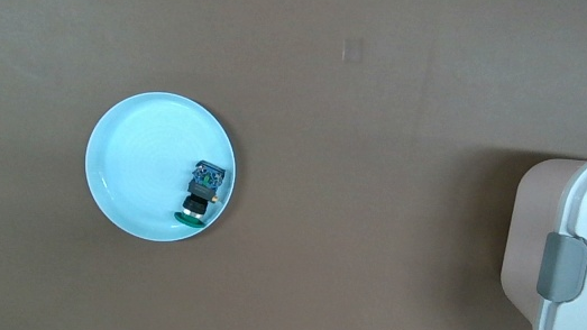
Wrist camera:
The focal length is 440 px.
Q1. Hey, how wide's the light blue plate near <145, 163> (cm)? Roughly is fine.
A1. It measures about 19 centimetres.

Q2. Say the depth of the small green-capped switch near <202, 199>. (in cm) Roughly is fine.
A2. The depth is 53 centimetres.

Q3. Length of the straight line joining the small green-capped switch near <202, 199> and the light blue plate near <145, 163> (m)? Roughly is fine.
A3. Just about 0.09 metres.

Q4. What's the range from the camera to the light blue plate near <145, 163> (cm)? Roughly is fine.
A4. Roughly 54 centimetres.

